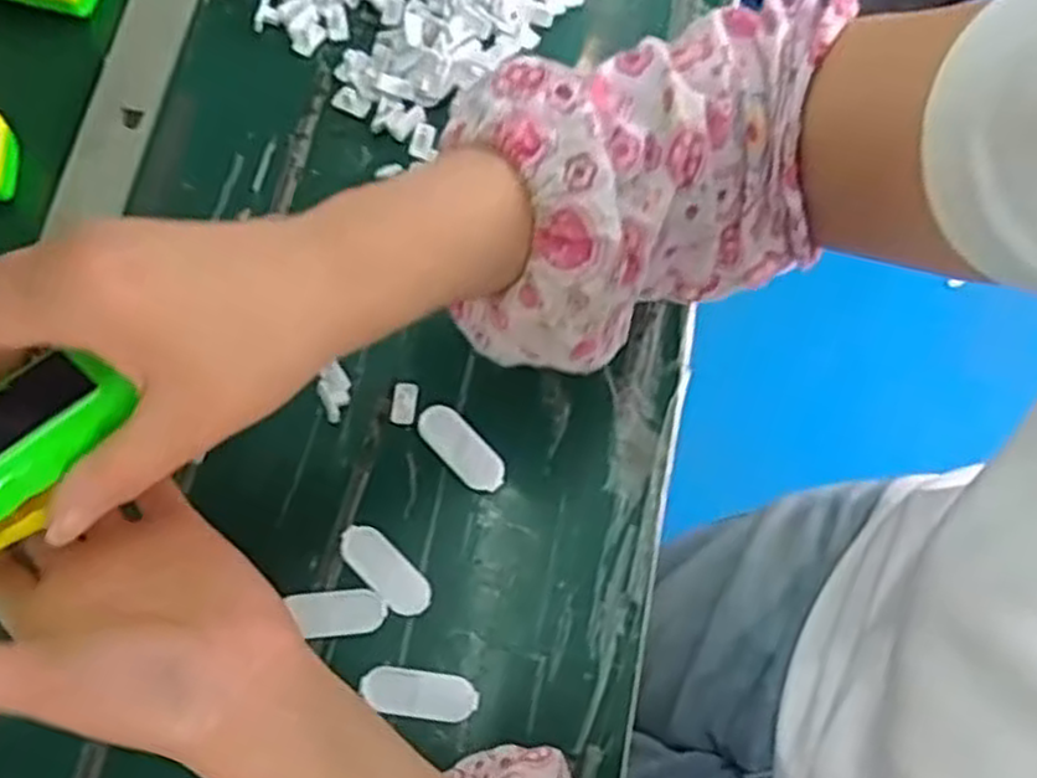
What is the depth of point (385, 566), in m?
0.40
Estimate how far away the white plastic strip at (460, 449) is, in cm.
42.1
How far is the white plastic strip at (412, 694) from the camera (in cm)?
38.8
